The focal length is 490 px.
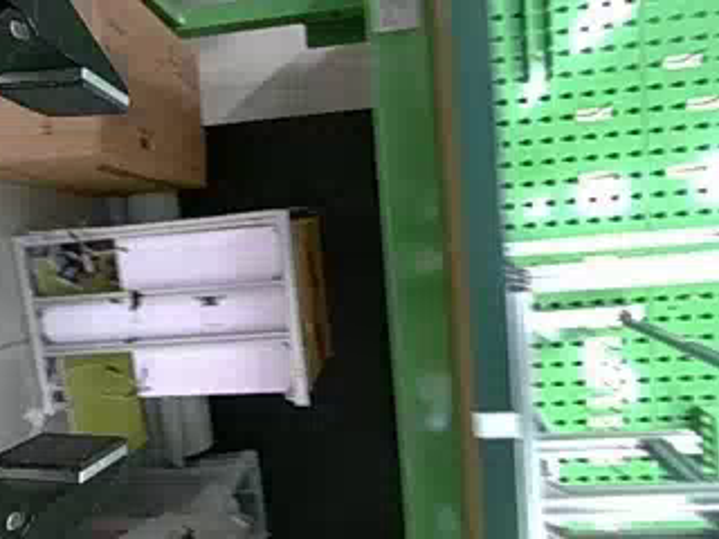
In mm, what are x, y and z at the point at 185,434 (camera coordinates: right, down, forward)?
(-447, 424, 1230)

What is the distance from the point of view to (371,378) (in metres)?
1.27

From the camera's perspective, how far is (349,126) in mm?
1228

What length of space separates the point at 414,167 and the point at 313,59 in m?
0.99

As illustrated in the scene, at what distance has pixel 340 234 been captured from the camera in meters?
1.25

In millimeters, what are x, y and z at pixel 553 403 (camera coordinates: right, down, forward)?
(486, 335, 1216)

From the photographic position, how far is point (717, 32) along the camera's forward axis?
111.2cm

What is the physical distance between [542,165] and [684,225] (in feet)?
1.18

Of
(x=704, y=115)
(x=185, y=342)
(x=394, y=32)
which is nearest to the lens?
(x=394, y=32)

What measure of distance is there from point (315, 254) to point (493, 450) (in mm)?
758

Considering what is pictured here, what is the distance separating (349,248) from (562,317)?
0.55 metres

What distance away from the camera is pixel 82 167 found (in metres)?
0.81

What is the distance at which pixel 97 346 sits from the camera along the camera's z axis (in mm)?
917

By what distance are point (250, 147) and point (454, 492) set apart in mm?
1015

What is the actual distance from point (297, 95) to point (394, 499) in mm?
1127

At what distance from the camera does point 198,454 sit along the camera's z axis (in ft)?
4.28

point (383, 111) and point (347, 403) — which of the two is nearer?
point (383, 111)

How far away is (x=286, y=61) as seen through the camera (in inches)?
52.24

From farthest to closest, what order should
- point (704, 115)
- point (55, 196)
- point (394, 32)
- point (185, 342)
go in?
1. point (704, 115)
2. point (55, 196)
3. point (185, 342)
4. point (394, 32)

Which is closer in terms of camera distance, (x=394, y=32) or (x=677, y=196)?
(x=394, y=32)

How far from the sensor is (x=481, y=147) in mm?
339

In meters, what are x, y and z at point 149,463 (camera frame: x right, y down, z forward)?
(-0.552, 0.511, 1.254)

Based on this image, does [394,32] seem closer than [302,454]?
Yes
